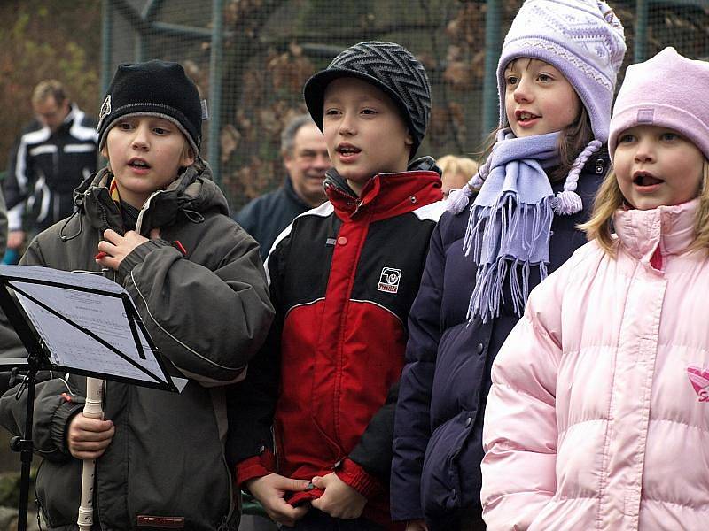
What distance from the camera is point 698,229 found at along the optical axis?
5738 mm

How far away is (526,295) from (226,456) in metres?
1.28

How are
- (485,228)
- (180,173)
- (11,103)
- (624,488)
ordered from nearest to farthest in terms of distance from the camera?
(624,488) < (485,228) < (180,173) < (11,103)

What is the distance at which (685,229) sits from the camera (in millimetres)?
5758

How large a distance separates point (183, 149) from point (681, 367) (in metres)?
2.81

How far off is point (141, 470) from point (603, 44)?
178cm

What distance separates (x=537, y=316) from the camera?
19.9 feet

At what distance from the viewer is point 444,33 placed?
14.5 meters

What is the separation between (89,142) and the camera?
22.0 m

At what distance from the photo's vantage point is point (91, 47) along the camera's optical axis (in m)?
36.3

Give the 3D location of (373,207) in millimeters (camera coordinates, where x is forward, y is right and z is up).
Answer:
(7617, 57, 175)

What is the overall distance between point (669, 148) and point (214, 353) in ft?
5.58

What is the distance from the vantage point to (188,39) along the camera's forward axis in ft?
53.9

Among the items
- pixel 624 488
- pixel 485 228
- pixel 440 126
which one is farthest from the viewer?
pixel 440 126

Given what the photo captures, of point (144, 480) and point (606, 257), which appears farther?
point (144, 480)

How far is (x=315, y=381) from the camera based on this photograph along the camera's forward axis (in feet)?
24.1

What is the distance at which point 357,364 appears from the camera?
726 centimetres

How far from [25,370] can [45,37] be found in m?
29.2

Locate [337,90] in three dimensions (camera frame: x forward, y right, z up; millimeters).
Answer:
(7770, -53, 539)

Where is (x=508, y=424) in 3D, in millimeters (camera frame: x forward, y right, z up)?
(5977, 364, -377)

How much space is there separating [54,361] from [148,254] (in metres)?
0.45

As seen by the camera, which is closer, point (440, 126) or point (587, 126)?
point (587, 126)

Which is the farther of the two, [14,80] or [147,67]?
[14,80]
